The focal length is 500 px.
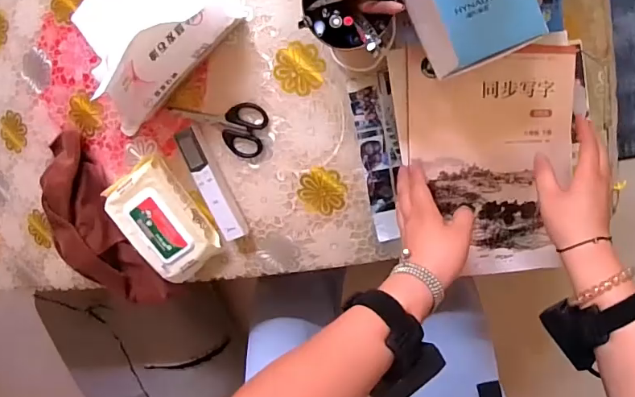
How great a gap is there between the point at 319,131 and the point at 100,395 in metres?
1.154

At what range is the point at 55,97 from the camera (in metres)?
0.621

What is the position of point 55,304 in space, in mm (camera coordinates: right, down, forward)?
(-717, 292, 1175)

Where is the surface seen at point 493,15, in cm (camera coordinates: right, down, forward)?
(14.9, -16.0, 39.1)

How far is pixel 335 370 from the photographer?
33.8 centimetres

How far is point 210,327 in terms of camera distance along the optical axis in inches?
45.11

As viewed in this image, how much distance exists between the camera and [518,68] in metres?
0.484

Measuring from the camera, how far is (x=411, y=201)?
475 mm

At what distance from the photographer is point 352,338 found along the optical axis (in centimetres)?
36.1

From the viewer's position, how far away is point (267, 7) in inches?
21.77

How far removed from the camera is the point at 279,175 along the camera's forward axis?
2.057ft

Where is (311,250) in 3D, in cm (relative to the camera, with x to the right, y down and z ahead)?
(-0.9, 6.8, 65.9)

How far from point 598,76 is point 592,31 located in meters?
0.058

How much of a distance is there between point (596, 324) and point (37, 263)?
2.629 ft

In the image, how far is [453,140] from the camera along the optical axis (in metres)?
0.515
